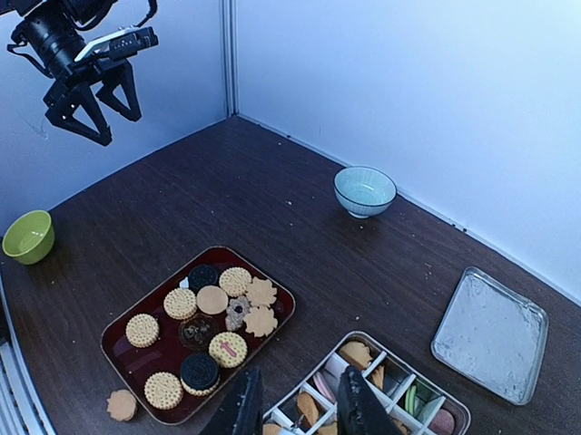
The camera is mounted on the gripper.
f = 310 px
On the horizontal axis of the image, the dark red tray located at (136, 364) is positioned relative to the gripper on the left.
Horizontal direction the brown cookie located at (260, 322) must be moved in the image to align with the gripper: right.
